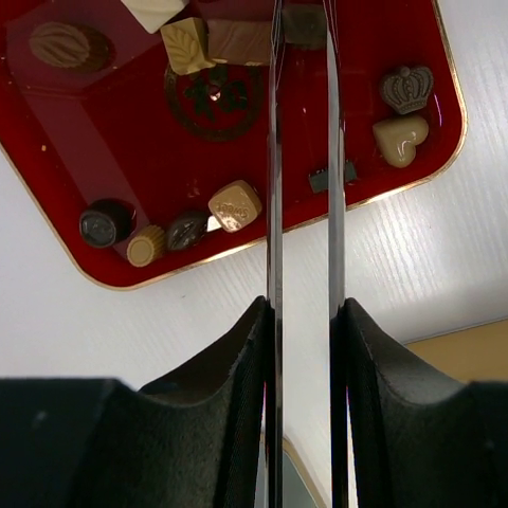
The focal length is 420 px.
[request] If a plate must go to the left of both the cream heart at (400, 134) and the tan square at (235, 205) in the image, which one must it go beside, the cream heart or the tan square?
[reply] The tan square
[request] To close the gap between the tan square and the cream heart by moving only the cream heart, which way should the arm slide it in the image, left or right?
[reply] Left
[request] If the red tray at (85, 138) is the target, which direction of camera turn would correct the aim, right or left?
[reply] Left
